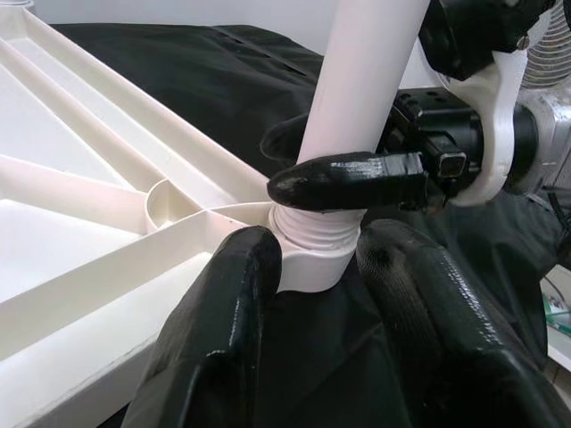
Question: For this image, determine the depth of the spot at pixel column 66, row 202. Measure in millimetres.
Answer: 197 mm.

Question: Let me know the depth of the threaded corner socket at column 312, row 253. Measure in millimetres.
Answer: 187 mm.

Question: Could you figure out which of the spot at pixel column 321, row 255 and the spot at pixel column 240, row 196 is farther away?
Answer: The spot at pixel column 240, row 196.

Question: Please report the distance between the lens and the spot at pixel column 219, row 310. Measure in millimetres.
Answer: 62 mm.

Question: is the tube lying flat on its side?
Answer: No, it's standing close to upright, with a slight tilt.

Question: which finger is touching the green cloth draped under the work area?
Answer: The cloth under the work area is black, not green.

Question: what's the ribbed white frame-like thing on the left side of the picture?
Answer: underside of a white plastic panel

